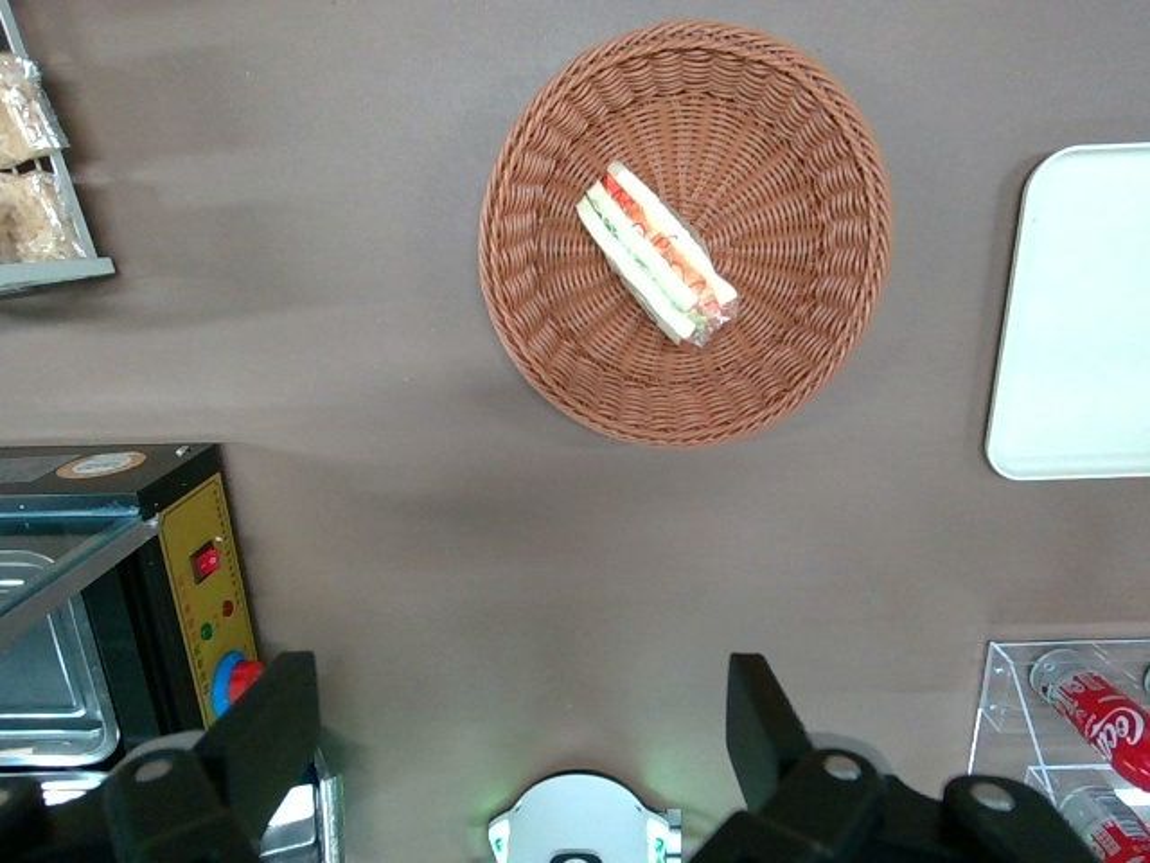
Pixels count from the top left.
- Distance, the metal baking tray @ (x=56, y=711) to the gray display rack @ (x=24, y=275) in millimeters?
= 354
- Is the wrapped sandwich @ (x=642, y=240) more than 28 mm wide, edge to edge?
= Yes
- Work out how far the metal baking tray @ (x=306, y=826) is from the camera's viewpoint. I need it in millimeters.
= 680
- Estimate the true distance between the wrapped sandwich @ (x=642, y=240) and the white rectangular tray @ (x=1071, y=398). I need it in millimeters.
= 398
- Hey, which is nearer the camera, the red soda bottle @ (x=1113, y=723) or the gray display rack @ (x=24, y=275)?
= gray display rack
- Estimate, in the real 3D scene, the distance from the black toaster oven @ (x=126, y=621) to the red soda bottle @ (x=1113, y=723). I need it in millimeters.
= 796
